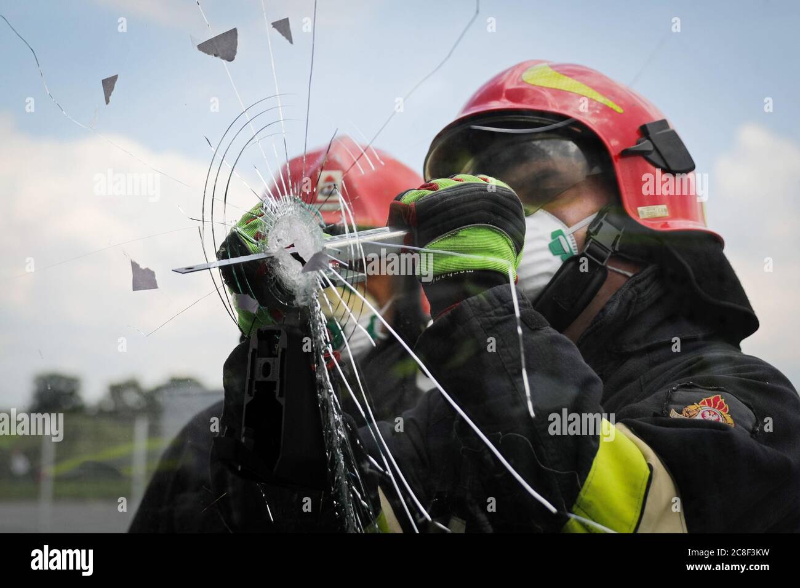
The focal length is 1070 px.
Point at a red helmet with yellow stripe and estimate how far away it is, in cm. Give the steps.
Position in the image: (567, 144)
Opposite edges: (461, 113), (693, 175)
Apparent span = sqrt((693 - 461)^2 + (175 - 113)^2) = 240 px
Physical span: about 27.6 cm
Depth = focal length * physical span / apparent span = 1070 * 27.6 / 240 = 123.0 cm
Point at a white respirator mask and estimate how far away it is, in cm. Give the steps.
Position in the image: (546, 250)
Opposite edges: (525, 294), (560, 220)
Apparent span = sqrt((560 - 525)^2 + (294 - 220)^2) = 82 px
Physical span: about 9.3 cm
Depth = focal length * physical span / apparent span = 1070 * 9.3 / 82 = 121.4 cm
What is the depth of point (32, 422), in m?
1.165
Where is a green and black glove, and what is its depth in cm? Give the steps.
Position in the image: (461, 234)
Opposite edges: (450, 178), (474, 294)
Apparent span = sqrt((474 - 450)^2 + (294 - 178)^2) = 118 px
Physical span: about 11.4 cm
Depth = focal length * physical span / apparent span = 1070 * 11.4 / 118 = 103.4 cm
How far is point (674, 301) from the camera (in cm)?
118.5
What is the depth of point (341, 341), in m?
1.147
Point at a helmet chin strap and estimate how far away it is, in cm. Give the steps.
Position in the image: (583, 270)
Opposite edges: (551, 325), (619, 211)
Apparent span = sqrt((619 - 551)^2 + (325 - 211)^2) = 133 px
Physical span: about 14.7 cm
Depth = focal length * physical span / apparent span = 1070 * 14.7 / 133 = 118.3 cm
